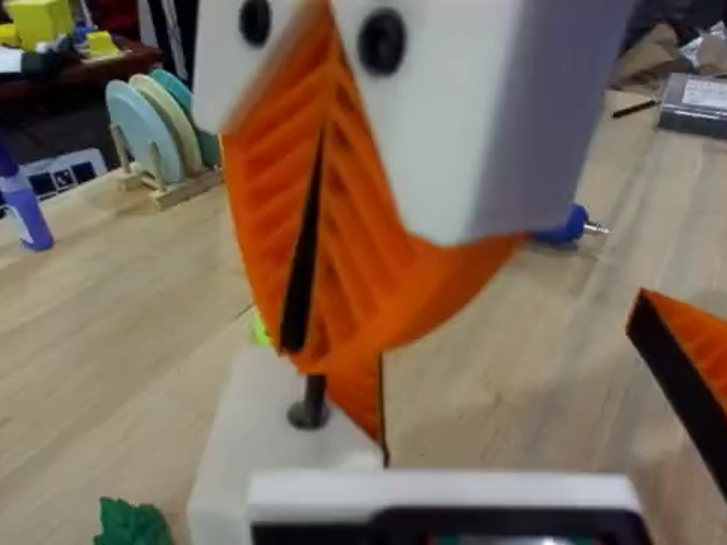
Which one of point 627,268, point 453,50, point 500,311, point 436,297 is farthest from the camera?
point 627,268

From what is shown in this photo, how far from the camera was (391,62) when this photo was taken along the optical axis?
3.96 inches

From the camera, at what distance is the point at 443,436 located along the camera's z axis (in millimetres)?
349

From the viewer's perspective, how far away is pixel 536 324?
0.434 meters

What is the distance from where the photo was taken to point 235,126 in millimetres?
148

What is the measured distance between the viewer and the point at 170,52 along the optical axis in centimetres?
273.2

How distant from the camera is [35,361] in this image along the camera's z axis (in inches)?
16.30

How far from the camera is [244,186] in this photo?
0.154 metres

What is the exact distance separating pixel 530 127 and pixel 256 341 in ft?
1.170

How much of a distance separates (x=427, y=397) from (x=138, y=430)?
19.0 cm

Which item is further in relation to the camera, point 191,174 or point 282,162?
point 191,174

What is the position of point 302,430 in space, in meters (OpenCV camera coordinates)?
(-0.012, 0.031, 0.108)

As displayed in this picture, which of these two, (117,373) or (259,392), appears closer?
(259,392)

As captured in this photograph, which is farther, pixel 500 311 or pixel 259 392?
pixel 500 311

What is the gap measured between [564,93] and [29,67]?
4.963 ft

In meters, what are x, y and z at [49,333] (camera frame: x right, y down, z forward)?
(-0.246, 0.048, 0.439)

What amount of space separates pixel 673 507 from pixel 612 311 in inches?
6.87

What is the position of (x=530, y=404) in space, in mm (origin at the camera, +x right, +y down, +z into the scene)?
(113, 90, 368)

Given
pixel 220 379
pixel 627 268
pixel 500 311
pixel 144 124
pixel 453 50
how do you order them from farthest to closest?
pixel 144 124 → pixel 627 268 → pixel 500 311 → pixel 220 379 → pixel 453 50

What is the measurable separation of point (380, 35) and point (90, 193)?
0.613m

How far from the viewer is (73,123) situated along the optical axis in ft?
4.845

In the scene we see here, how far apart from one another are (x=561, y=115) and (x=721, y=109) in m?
0.783

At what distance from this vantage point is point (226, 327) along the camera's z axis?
0.438 meters
